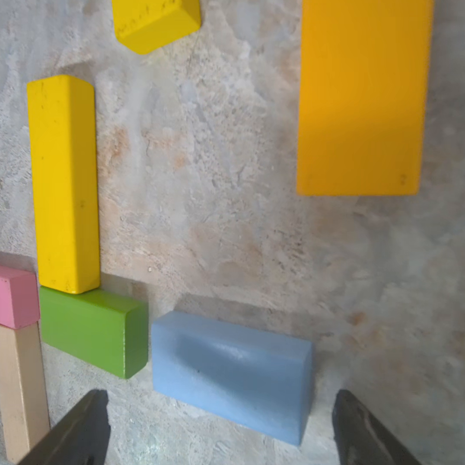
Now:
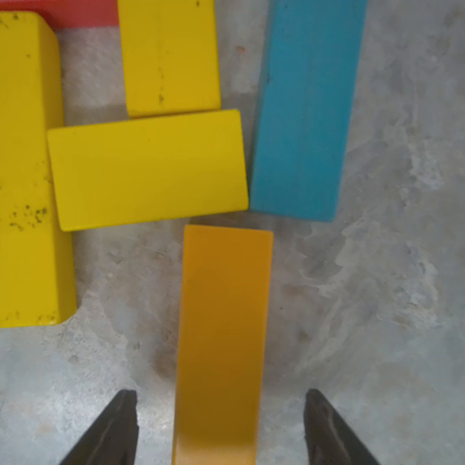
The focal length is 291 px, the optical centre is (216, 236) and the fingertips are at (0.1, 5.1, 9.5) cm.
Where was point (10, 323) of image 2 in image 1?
[143, 21]
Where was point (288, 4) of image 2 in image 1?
out of view
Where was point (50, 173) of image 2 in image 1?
out of view
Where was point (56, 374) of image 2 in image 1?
[187, 103]
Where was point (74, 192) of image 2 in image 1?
out of view
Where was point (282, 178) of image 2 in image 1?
out of view
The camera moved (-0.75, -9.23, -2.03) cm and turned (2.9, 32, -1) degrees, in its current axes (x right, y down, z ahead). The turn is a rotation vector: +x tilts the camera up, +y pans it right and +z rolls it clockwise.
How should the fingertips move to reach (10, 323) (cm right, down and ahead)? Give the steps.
In image 1: (143, 21)
Lens distortion: small
Without the rotation = (143, 21) rotated by (-2.9, -32, 1) degrees = (-70, -35)
Parallax in y = -35 - 323 = -358 px
Pixels from centre = -35 - 236 = -271 px
Depth = (focal length × move down - pixels from centre × move ahead) / parallax = (291 × (-9.23) - (-271) × (-2.03)) / (-358) = (-2685.93 - 550.13) / (-358) = -3236.06 / (-358) = 9.0 cm
Right of the camera ≈ -6.4 cm
Down from the camera ≈ 2.5 cm
Offset = (right, down, depth) - fingertips = (-6.4, 2.5, 9.0) - (0.1, 5.1, 9.5) = (-6.5, -2.6, -0.5) cm
If I closed now, would that point be between the fingertips? no
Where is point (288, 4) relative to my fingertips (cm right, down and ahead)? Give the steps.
In image 1: out of view, so can't triangulate
Depth ≈ 9.5 cm
Right of the camera ≈ 2.3 cm
Down from the camera ≈ -7.1 cm
Offset = (right, down, depth) - fingertips = (2.3, -7.1, 9.5) - (0.1, 5.1, 9.5) = (2.2, -12.2, 0.0) cm
If I closed now, would that point be between the fingertips? no
